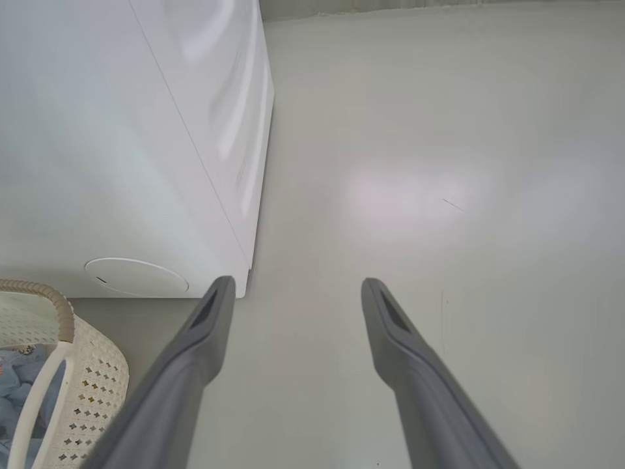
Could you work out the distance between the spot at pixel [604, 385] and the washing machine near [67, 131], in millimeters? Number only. 488
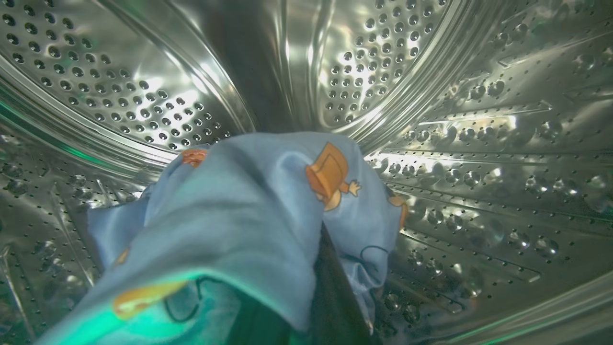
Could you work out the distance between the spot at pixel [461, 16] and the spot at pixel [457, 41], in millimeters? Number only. 21
